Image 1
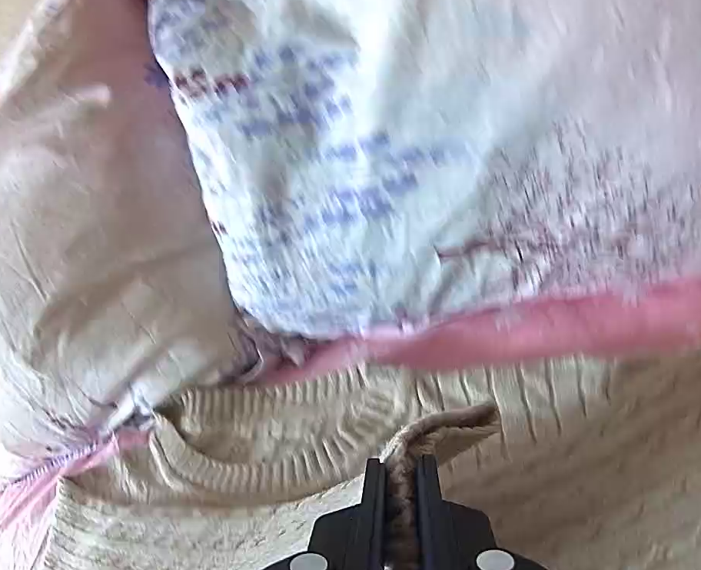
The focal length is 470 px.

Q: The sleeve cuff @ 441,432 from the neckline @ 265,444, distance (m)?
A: About 0.194 metres.
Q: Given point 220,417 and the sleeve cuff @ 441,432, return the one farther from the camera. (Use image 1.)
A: The more distant is point 220,417.
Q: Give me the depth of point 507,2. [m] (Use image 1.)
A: Close to 0.173 metres.
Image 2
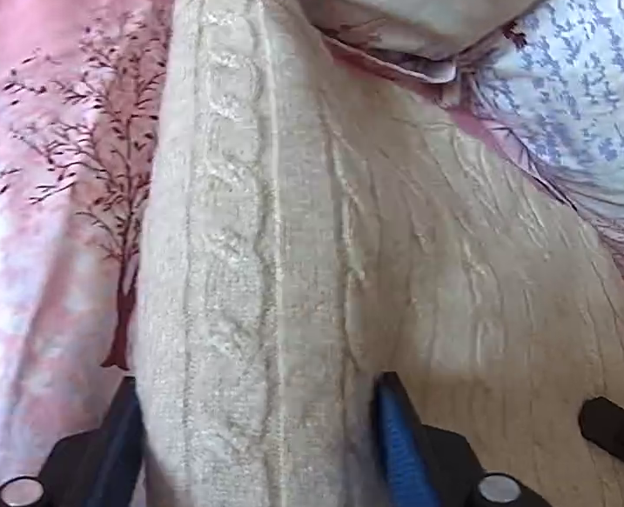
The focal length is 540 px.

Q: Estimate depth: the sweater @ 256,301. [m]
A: Depth: 0.106 metres.
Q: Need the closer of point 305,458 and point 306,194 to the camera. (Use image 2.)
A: Point 305,458, by the look of it.
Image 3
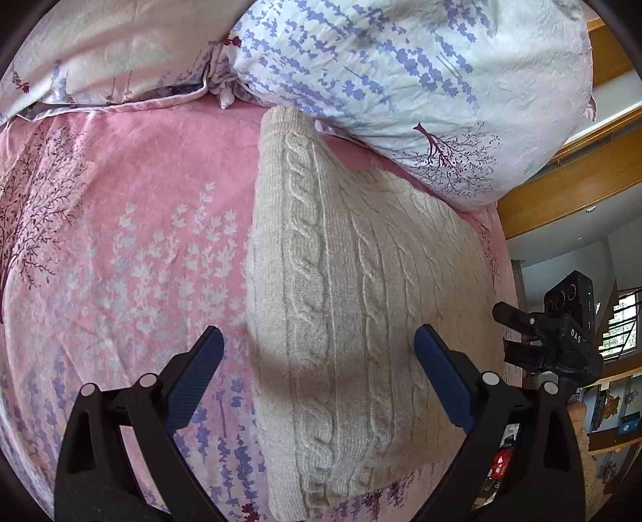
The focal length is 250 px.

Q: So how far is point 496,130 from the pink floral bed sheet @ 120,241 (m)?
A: 0.286 metres
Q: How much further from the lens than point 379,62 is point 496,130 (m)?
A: Point 496,130 is farther by 0.039 metres.
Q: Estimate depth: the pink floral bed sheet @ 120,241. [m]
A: Estimated at 0.097 metres.
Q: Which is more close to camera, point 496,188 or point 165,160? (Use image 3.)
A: Point 165,160.
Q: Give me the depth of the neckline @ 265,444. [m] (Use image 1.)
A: It's about 0.294 metres away.
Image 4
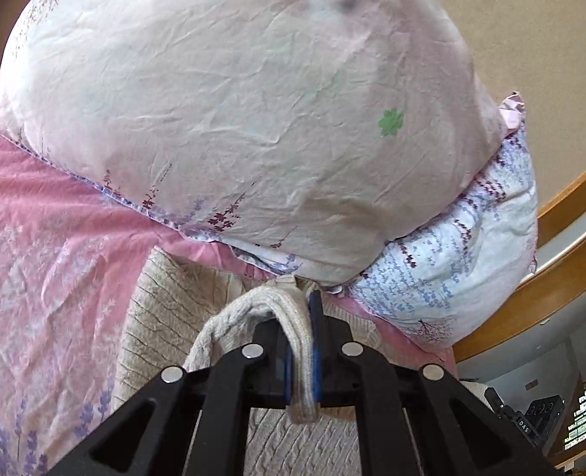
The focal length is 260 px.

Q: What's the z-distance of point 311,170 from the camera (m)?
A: 0.180 metres.
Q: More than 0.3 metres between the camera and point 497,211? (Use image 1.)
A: No.
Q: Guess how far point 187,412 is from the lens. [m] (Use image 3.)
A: 0.066 metres.
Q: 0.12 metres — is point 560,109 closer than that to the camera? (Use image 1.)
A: No.
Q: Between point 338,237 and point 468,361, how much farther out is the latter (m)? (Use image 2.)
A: Roughly 0.039 metres farther from the camera.
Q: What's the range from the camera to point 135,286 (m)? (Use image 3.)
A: Looks like 0.097 metres.
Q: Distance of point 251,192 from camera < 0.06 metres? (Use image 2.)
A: No.
